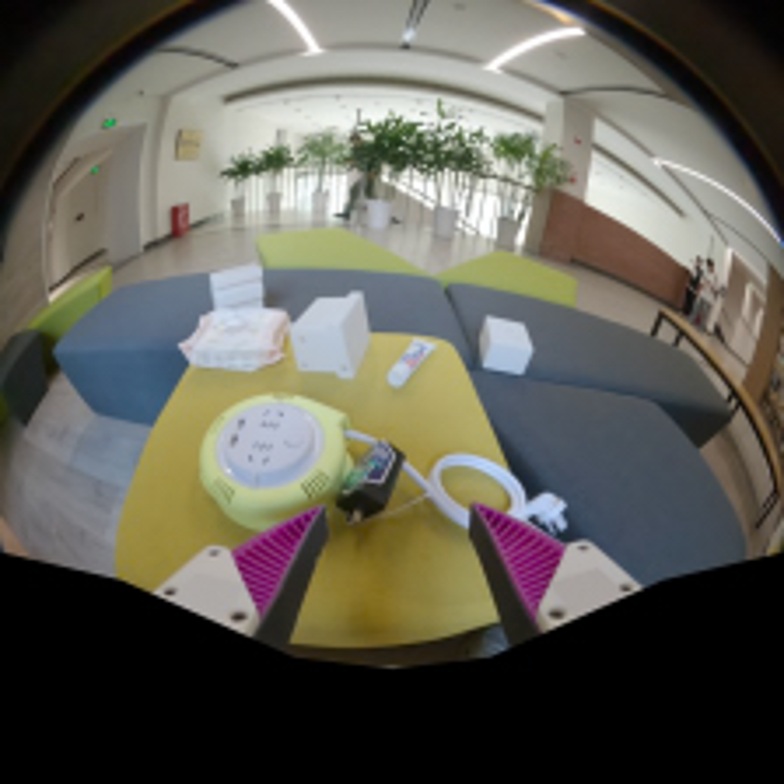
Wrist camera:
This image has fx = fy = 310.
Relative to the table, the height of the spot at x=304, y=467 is 4.4 centimetres.
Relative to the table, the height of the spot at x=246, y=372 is 0.0 centimetres.
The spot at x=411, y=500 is 0.0 centimetres above the table.
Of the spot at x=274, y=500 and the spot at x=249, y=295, the spot at x=274, y=500 is higher.
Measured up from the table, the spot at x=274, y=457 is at 4.9 centimetres.
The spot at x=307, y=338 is 5.3 centimetres above the table.
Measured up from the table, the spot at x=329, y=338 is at 5.6 centimetres.
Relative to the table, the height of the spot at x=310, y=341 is 4.9 centimetres.
